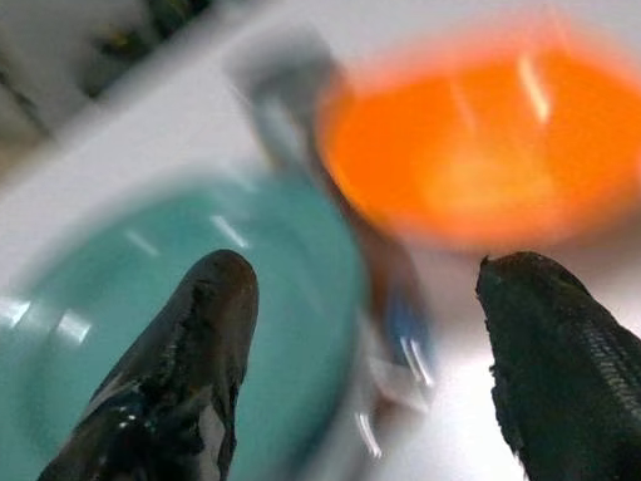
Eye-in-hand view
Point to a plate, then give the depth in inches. (292, 288), 11.5 inches
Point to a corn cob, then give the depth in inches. Corn cob not found.
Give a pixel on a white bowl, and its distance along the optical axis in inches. No white bowl visible.
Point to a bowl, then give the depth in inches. (493, 150), 13.0 inches
